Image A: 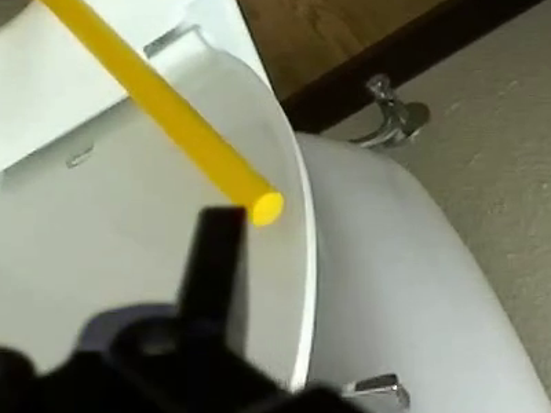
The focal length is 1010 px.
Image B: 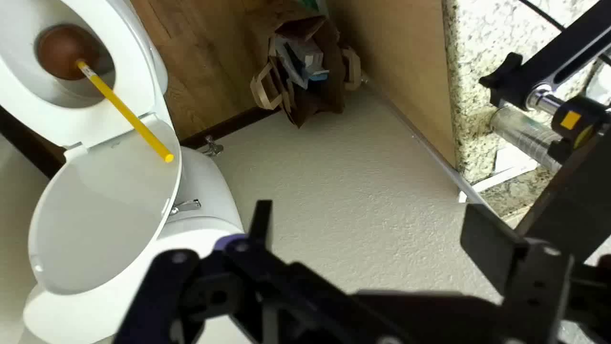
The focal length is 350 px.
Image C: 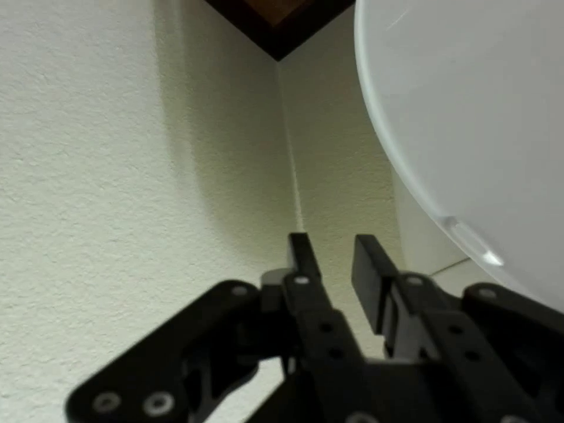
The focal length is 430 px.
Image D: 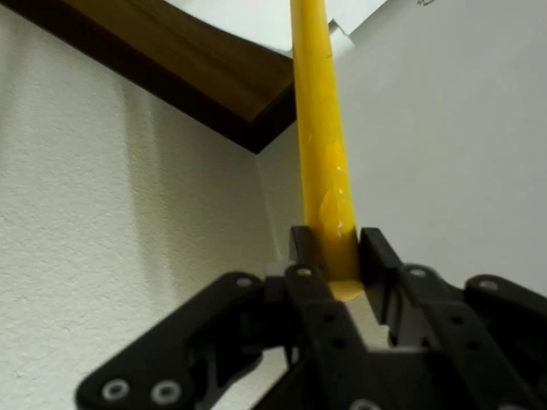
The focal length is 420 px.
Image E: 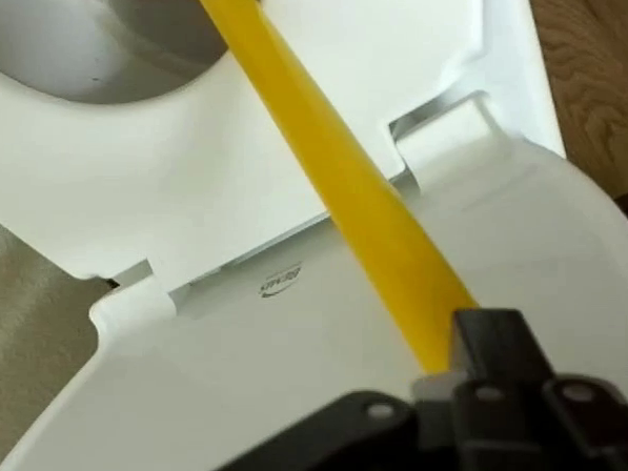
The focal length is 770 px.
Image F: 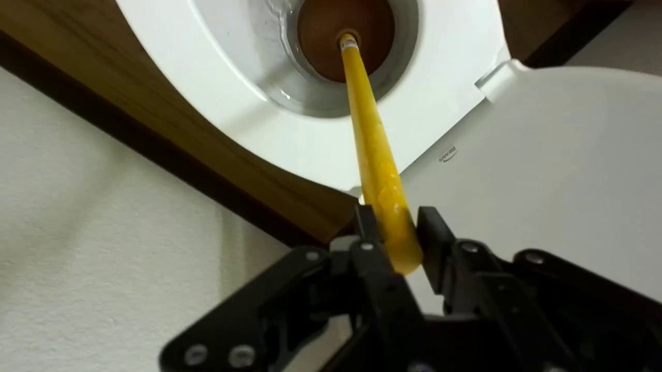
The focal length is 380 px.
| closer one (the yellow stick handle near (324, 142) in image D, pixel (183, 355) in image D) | pixel (183, 355) in image D |
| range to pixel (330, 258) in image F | 12.6 centimeters |
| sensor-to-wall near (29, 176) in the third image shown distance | 43.2 centimeters |
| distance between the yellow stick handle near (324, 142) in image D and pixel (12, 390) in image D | 38.9 centimeters |
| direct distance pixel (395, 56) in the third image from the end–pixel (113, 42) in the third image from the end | 61.9 centimeters |
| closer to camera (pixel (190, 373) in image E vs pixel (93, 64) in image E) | pixel (190, 373) in image E |
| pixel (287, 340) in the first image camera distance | 49.4 centimeters |
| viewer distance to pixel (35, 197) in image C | 42.9 centimeters |
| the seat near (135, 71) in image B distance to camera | 84.6 centimeters |
